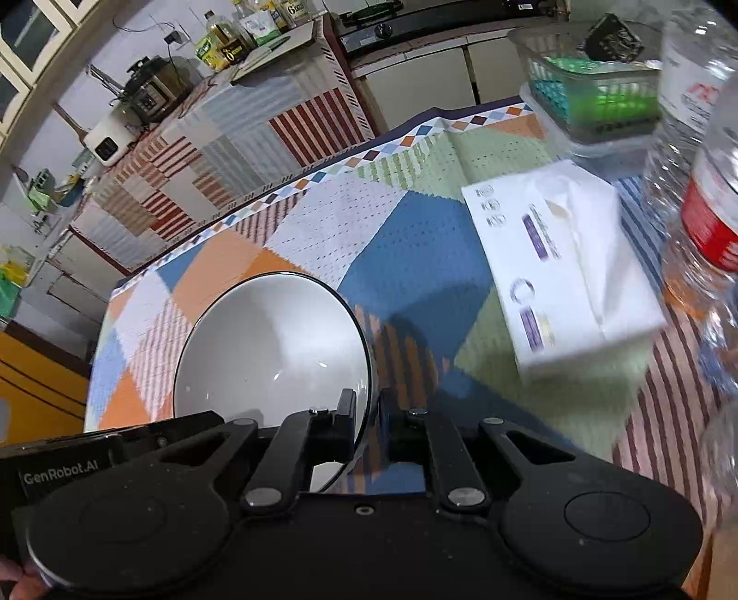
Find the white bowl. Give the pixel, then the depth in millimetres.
<272, 345>, 189 millimeters
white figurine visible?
no
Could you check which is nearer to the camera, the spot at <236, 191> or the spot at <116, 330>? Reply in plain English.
In this photo, of the spot at <236, 191> and the spot at <116, 330>, the one closer to the camera is the spot at <116, 330>.
